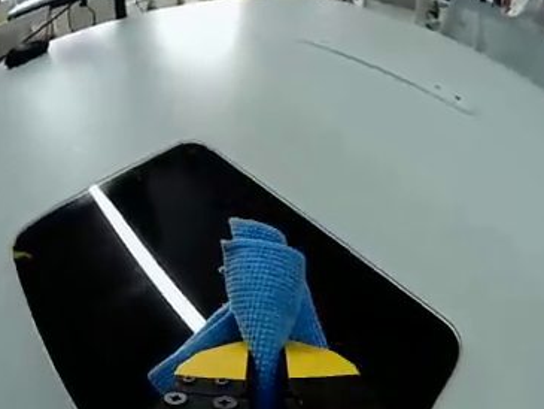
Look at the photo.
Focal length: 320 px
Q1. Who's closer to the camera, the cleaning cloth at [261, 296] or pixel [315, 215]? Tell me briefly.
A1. The cleaning cloth at [261, 296].

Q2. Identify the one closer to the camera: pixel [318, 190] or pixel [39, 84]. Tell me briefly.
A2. Pixel [318, 190], by the look of it.

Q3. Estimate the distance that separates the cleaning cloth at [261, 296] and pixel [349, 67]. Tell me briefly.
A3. Looks like 15.1 inches.

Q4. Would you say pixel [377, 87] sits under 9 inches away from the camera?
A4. no

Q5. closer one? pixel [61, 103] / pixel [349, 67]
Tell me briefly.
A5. The nearer one is pixel [61, 103].

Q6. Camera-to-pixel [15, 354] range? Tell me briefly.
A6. I'd estimate 4.2 inches.

